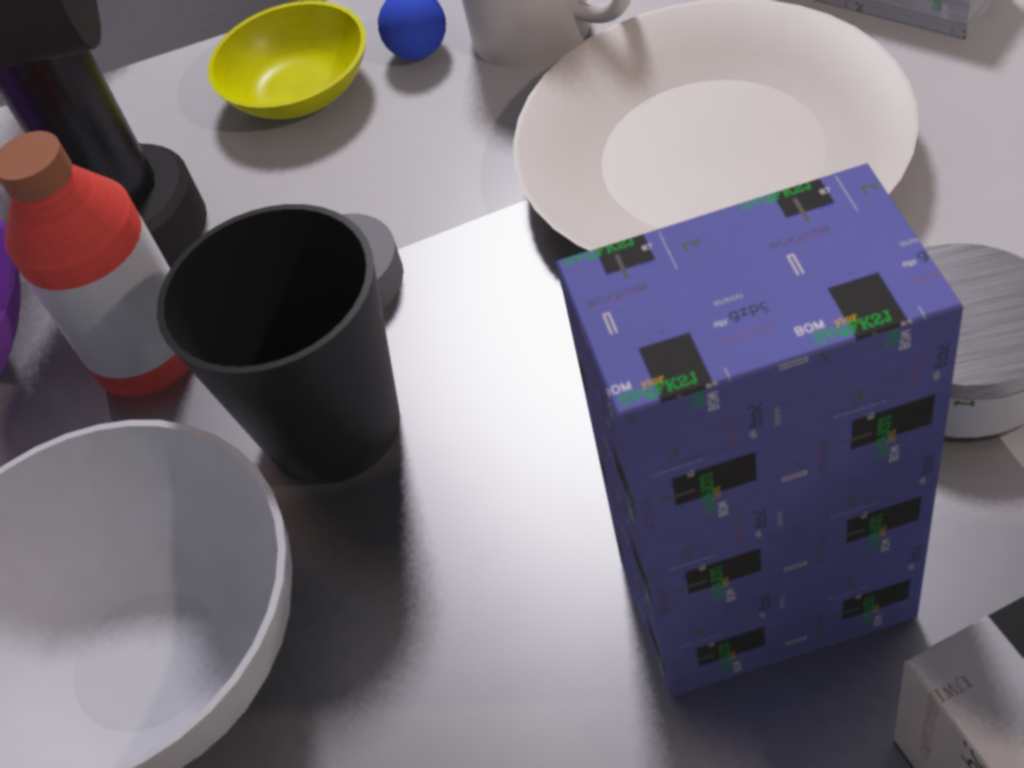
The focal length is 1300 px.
**Question:** Which would the camera see as farther away: the bowl @ [288, 59] or the cup @ [277, 312]?
**Answer:** The bowl

**Question:** Please report the distance between the lens and the ball @ [412, 27].
**Answer:** 73.7 cm

**Question:** Could you figure out which of the plate @ [707, 116] and the point at [108, 646] is farther away?
**Answer:** The plate @ [707, 116]

**Question:** camera to the point at [271, 339] longer than camera to the point at [192, 218]? (yes/no)
**Answer:** No

**Question:** Which one's nearer, the point at [917, 361] or the point at [764, 59]?
**Answer:** The point at [917, 361]

**Question:** Compute the depth of the point at [839, 427] in camera coordinates.
**Answer:** 38.6 cm

**Question:** Camera-to-point at [925, 726] range?
**Answer:** 42.9 cm

